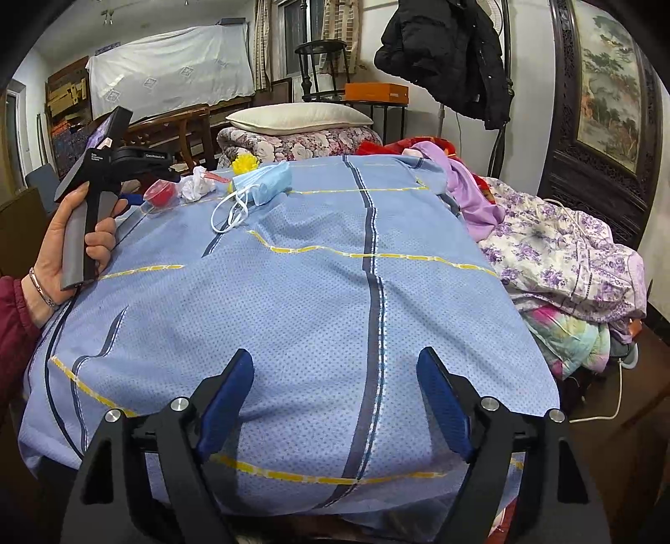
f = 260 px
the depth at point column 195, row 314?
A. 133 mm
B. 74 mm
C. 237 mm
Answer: A
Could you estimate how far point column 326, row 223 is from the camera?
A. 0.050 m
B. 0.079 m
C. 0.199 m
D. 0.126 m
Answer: C
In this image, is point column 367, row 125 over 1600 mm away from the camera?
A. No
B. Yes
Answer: A
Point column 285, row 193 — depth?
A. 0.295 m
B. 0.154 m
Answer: A
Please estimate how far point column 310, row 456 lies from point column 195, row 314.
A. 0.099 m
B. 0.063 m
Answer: A
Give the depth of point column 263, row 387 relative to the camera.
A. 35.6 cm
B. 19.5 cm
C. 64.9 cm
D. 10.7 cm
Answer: D
